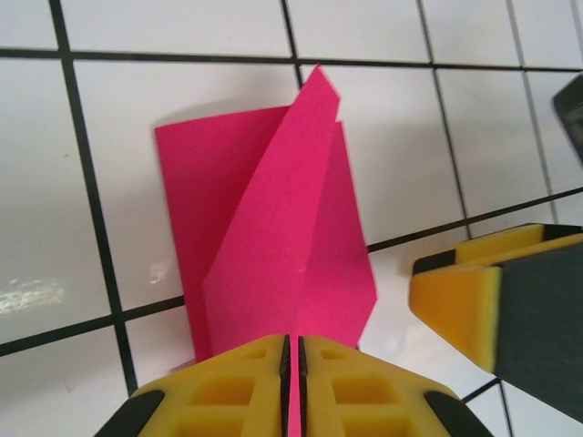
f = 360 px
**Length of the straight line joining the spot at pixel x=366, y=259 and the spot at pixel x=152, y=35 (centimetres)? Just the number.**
14.2

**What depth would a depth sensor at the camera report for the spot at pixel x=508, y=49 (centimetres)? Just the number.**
26.5

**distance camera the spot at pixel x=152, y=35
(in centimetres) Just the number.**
14.9

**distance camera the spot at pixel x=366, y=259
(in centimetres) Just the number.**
18.6

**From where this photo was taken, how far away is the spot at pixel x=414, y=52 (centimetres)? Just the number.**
21.9

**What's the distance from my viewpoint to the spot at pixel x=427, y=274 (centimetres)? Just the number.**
13.8

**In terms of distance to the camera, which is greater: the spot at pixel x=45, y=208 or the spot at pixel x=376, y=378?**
spot at pixel x=45, y=208

